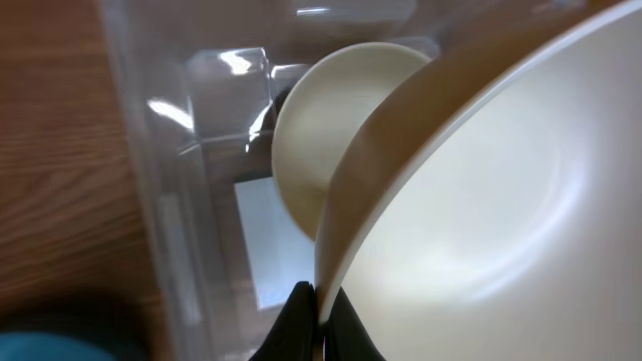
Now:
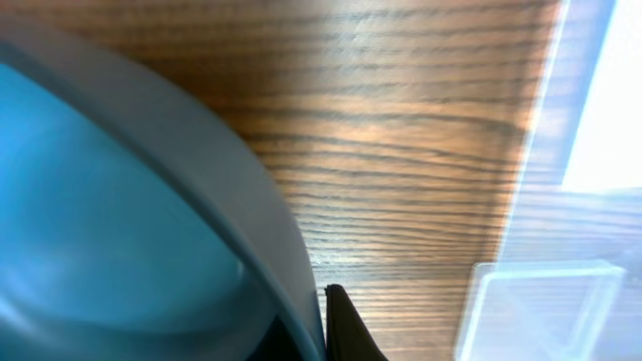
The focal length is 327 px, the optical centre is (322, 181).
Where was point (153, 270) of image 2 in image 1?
out of view
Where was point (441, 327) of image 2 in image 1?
out of view
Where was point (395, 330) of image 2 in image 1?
out of view
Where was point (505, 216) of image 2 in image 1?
[242, 325]
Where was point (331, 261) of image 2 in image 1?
out of view
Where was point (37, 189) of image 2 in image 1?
out of view
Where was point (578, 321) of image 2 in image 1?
out of view
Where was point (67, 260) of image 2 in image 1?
out of view
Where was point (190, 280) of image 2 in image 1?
out of view
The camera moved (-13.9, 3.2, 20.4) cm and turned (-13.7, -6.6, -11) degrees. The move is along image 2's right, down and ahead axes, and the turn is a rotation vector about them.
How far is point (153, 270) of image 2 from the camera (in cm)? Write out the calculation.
Match in image 1: out of view, so can't triangulate
Depth ≈ 12.4 cm
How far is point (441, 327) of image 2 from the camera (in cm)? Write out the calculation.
Match in image 1: out of view, so can't triangulate
Depth ≈ 16.5 cm
